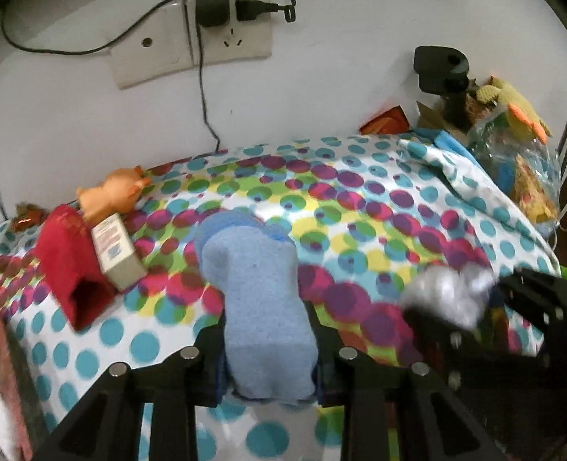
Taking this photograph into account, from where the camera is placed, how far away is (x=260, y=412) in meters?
0.110

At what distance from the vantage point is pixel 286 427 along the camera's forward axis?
0.104 metres

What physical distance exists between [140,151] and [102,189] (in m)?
0.085

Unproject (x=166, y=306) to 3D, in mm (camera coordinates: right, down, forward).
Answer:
(-84, 54, 155)

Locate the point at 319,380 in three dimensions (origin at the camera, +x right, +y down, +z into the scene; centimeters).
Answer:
(1.2, 4.8, 6.6)

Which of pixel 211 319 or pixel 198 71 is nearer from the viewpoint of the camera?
pixel 211 319

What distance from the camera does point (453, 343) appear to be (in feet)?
0.319

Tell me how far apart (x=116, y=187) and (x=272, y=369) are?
21.4cm

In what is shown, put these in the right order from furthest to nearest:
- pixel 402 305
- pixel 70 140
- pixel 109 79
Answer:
pixel 70 140
pixel 109 79
pixel 402 305

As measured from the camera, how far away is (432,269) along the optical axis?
143 millimetres

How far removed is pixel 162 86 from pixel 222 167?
121 millimetres

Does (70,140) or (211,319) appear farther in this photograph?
(70,140)

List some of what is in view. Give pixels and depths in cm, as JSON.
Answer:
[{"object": "red sock", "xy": [71, 261], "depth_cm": 11.9}, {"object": "light blue sock", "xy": [256, 280], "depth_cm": 9.4}, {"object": "small carton", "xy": [118, 249], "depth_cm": 15.1}, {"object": "orange toy pig", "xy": [113, 194], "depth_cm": 18.8}, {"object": "dotted tablecloth", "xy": [351, 205], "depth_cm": 22.4}]

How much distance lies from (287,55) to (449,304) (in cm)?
28.0

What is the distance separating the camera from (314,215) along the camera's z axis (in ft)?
0.703

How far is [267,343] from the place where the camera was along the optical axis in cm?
7.7

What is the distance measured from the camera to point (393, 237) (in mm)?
198

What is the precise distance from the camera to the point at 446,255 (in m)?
0.184
